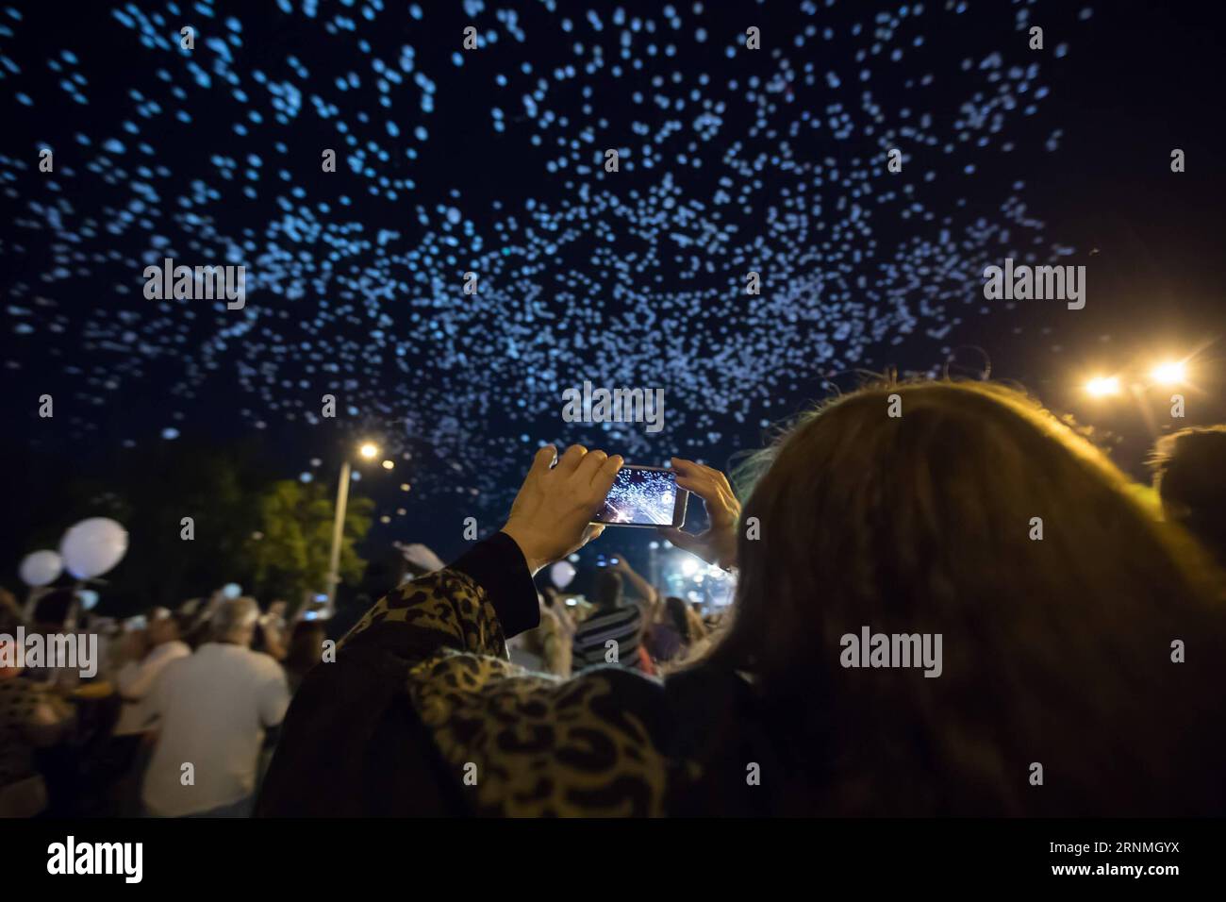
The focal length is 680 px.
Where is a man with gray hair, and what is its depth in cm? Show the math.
Position in the image: (215, 721)
Endpoints: (183, 816), (249, 598)
Apparent span = √((249 − 183)² + (816 − 598)²) = 228 px
Actual span ≈ 76.4 cm
Distance from the camera = focal length × actual span ÷ apparent span = 680 × 76.4 ÷ 228 = 227.9 cm
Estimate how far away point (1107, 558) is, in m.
0.728
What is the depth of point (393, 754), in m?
0.710
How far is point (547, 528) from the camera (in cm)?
96.2
